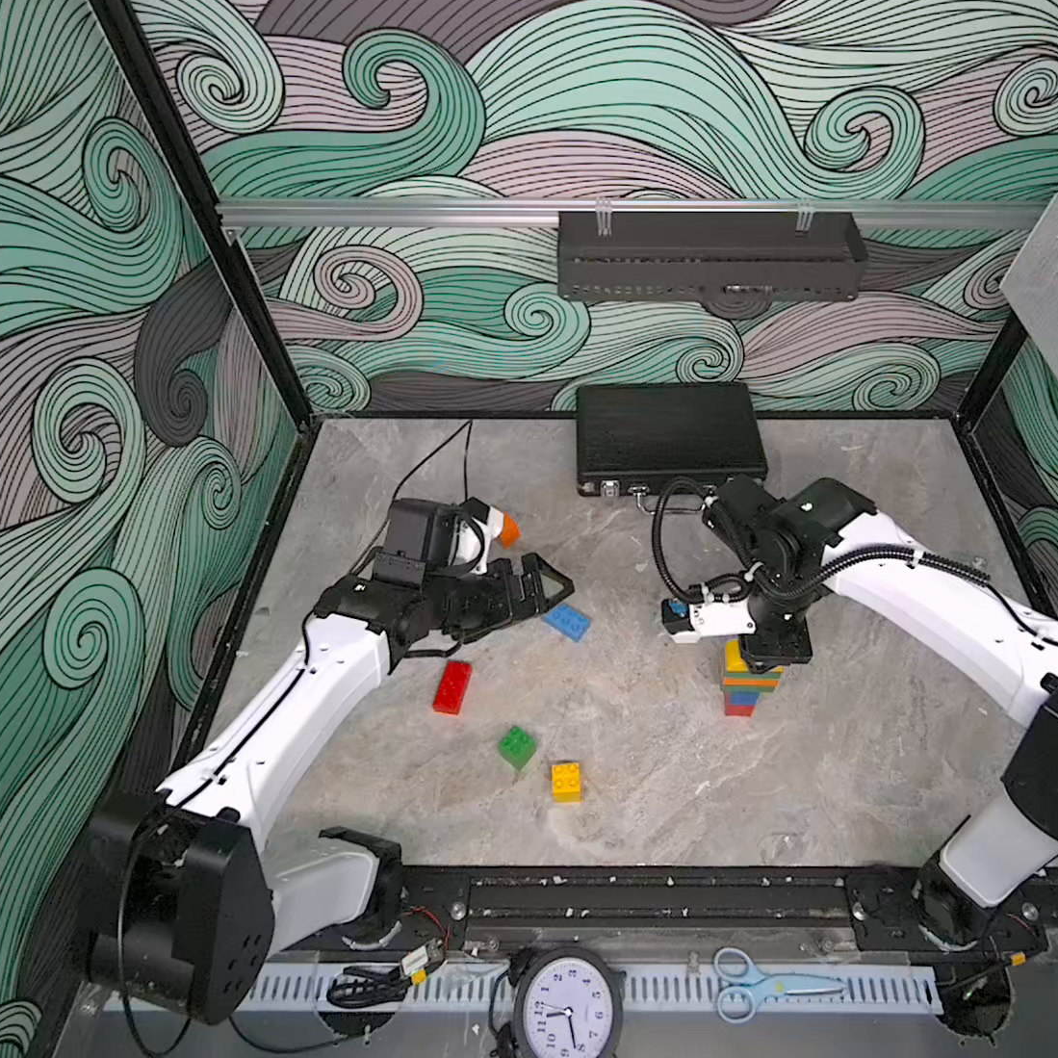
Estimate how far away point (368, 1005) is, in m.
0.710
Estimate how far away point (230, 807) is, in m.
0.421
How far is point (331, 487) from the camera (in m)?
1.139
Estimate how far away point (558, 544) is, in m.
1.068
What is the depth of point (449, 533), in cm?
67.7
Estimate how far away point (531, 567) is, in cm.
73.2
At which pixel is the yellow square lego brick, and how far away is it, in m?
(566, 779), 0.807 m
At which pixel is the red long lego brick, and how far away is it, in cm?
(456, 676), 90.9 cm
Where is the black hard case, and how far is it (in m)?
(627, 438), 1.134 m
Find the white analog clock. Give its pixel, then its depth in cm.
(569, 1002), 67.9 cm
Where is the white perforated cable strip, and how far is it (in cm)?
(677, 988), 71.1 cm
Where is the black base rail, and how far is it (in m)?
(783, 892), 0.769 m
